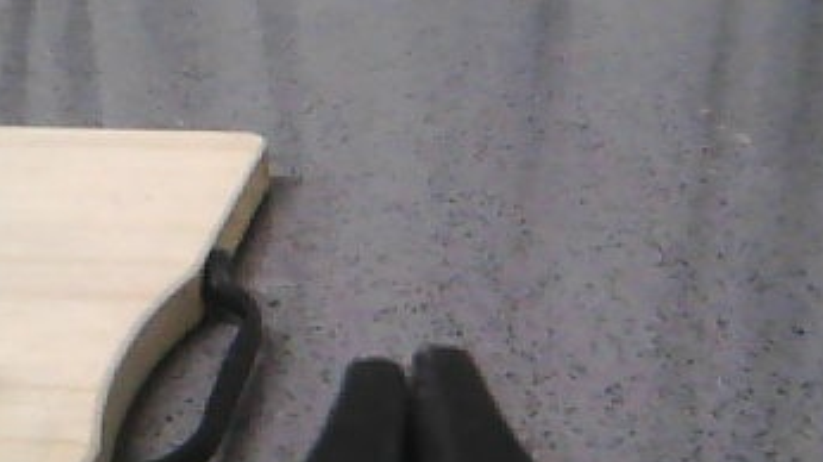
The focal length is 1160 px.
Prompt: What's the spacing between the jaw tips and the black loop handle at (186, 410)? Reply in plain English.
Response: Straight-line range from the fingertips to the black loop handle at (186, 410): 18.6 centimeters.

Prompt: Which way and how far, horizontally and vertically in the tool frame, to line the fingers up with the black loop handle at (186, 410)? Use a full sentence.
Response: The alignment correction needed for the black loop handle at (186, 410) in gripper coordinates is 5.6 centimeters to the left and 9.7 centimeters down.

